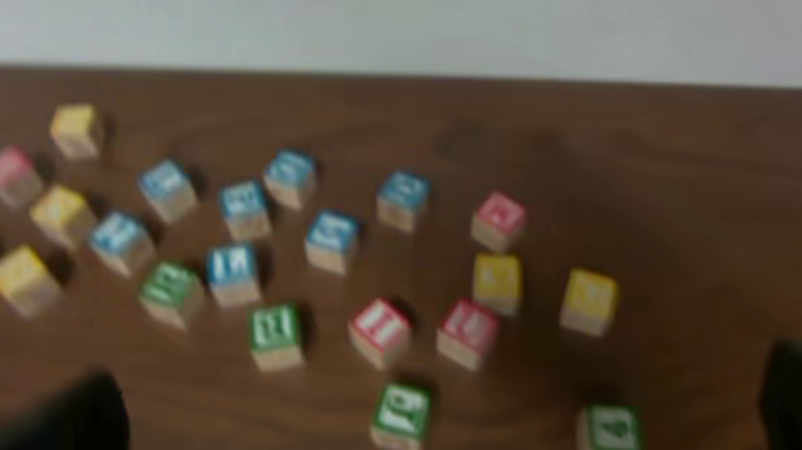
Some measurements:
**Question:** How distant is the green block at (273, 323) from the gripper fingertips? Round it.
**Answer:** ~35 cm

**Question:** The cube at (402, 412): lateral and vertical shift needed to align the TCP? Round it.
**Answer:** 1 cm to the left / 22 cm down

**Question:** Advance the TCP 50 cm along its approach direction: would it remain short of the cube at (402, 412)? (yes/no)
**Answer:** No

